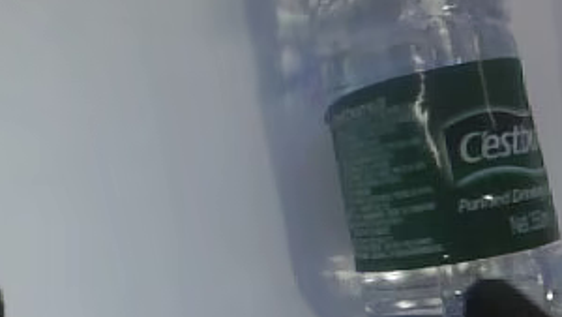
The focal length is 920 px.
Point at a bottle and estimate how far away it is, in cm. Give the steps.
Position in the image: (444, 186)
Endpoints: (324, 91), (513, 44)
Apparent span = √((513 − 324)² + (91 − 44)²) = 195 px
Actual span ≈ 5.6 cm
Distance = focal length × actual span / apparent span = 920 × 5.6 / 195 = 26.4 cm
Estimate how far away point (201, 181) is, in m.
0.30
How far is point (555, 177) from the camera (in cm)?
31.5
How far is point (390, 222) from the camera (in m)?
0.26
